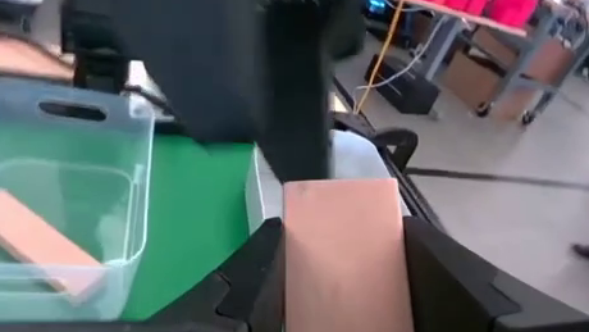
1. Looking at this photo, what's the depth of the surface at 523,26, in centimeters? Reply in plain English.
Relative to the camera, the surface at 523,26 sits at a depth of 257.0 cm.
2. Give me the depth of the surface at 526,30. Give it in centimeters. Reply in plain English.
From where the picture was taken, the surface at 526,30 is about 284.0 cm away.
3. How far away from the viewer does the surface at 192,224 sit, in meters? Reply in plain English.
The surface at 192,224 sits 0.390 m from the camera.
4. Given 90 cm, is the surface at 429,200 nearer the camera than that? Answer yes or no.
no
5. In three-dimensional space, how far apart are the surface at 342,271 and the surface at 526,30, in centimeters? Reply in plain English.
The distance separating the surface at 342,271 and the surface at 526,30 is roughly 332.4 cm.
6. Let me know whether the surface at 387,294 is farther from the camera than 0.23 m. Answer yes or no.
no
